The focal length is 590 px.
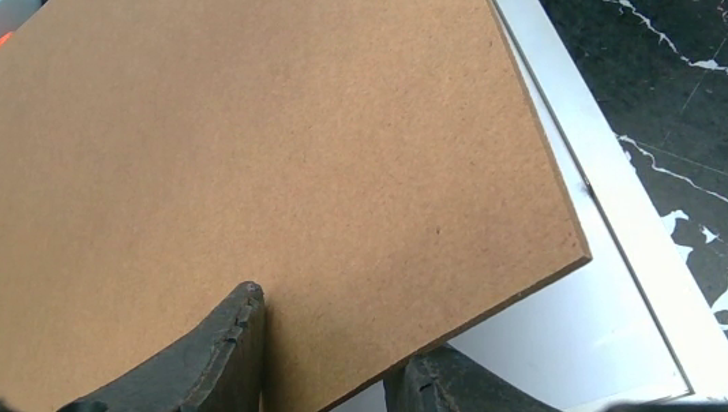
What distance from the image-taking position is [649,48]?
0.795ft

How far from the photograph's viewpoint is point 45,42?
323 millimetres

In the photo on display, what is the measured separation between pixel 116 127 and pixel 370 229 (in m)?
0.15

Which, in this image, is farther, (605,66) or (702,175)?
(605,66)

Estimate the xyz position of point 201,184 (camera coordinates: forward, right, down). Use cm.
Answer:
(19.1, -5.3, -0.7)

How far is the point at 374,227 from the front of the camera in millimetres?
142

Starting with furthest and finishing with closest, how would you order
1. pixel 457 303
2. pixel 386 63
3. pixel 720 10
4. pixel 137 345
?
pixel 720 10 > pixel 137 345 > pixel 386 63 > pixel 457 303

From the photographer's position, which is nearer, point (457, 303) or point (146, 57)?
point (457, 303)

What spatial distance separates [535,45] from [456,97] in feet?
0.41

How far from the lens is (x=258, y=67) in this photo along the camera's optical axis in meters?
0.20

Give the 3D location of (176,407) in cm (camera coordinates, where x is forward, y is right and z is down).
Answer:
(7.4, -2.4, 2.6)

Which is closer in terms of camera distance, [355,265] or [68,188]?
[355,265]

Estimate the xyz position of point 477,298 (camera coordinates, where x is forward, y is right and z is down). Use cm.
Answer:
(12.0, 2.3, 1.9)

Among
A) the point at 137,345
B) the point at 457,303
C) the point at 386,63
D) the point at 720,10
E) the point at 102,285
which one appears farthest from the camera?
the point at 720,10

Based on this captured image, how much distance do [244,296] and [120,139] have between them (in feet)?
0.42

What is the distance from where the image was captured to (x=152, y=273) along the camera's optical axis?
190 mm

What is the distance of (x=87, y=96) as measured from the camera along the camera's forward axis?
26.8cm

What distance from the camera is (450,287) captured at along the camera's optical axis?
12.5 centimetres

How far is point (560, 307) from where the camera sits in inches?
8.07

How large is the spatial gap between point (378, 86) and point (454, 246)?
2.07 inches

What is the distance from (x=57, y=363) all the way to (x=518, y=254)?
0.18m

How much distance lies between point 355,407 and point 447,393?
141 mm

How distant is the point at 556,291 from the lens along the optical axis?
0.21 metres
